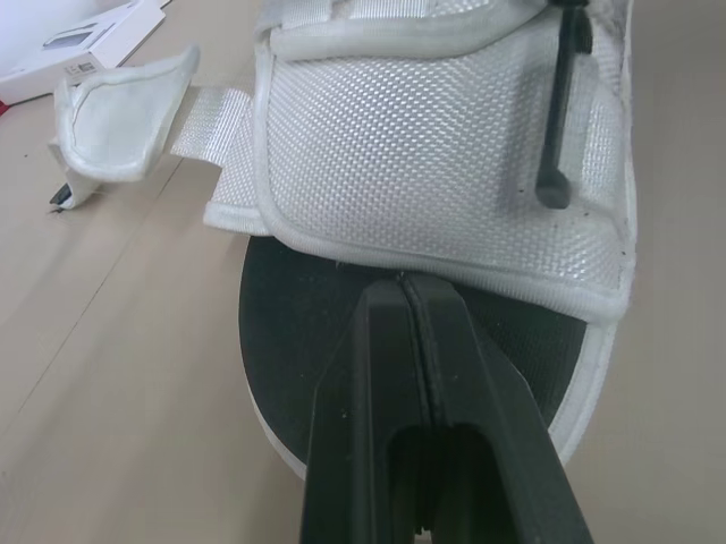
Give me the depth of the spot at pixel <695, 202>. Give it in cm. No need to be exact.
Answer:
11 centimetres.
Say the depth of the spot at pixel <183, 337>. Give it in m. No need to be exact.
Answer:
0.17 metres.
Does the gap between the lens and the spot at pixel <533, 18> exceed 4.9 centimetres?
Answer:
Yes.
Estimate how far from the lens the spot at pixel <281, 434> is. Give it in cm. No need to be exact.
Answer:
12 centimetres.
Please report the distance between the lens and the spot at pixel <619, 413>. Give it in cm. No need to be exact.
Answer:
9 centimetres.
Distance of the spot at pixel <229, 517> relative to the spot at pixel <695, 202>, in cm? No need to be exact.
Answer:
15 centimetres.
